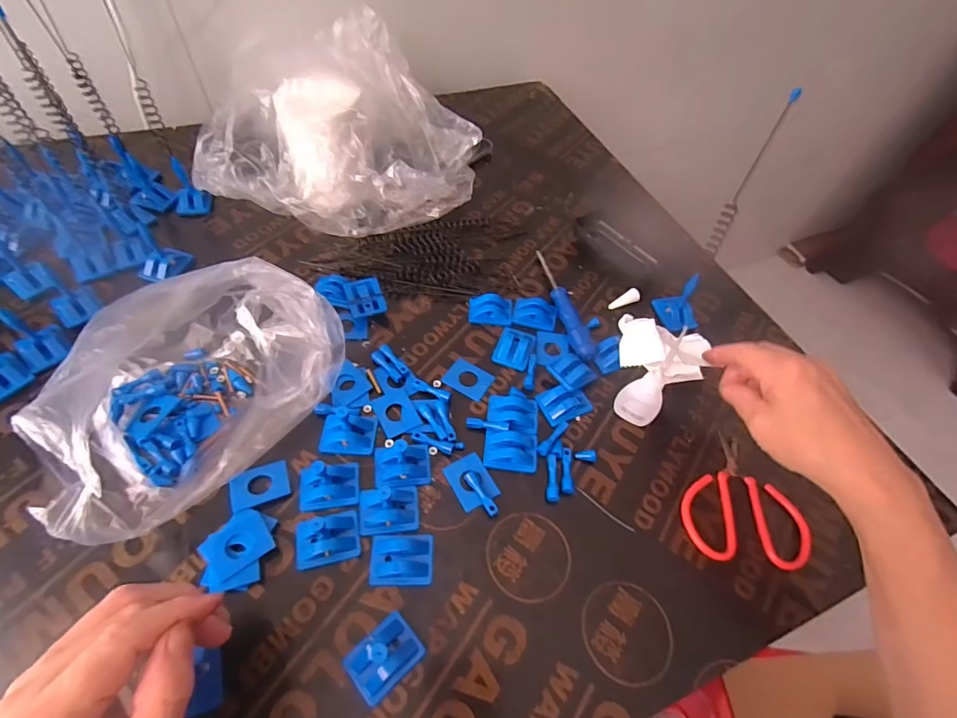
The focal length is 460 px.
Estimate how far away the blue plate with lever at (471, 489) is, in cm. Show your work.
Opposite edges: (457, 459), (492, 517)
Actual size ≈ 5.4 cm
Apparent size = √((492 − 457)² + (517 − 459)²) = 68 px
Distance from the camera = focal length × actual size ÷ apparent size = 460 × 5.4 ÷ 68 = 36.5 cm
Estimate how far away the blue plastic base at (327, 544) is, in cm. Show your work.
Opposite edges: (295, 547), (359, 535)
Actual size ≈ 4.8 cm
Apparent size = √((359 − 295)² + (547 − 535)²) = 65 px
Distance from the camera = focal length × actual size ÷ apparent size = 460 × 4.8 ÷ 65 = 34.0 cm
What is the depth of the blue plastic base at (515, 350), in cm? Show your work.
Opposite edges: (520, 331), (507, 368)
Actual size ≈ 3.8 cm
Apparent size = √((520 − 507)² + (368 − 331)²) = 39 px
Distance from the camera = focal length × actual size ÷ apparent size = 460 × 3.8 ÷ 39 = 44.8 cm
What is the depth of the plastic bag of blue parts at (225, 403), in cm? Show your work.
Opposite edges: (28, 512), (320, 297)
Actual size ≈ 27.6 cm
Apparent size = √((320 − 28)² + (512 − 297)²) = 363 px
Distance from the camera = focal length × actual size ÷ apparent size = 460 × 27.6 ÷ 363 = 35.0 cm
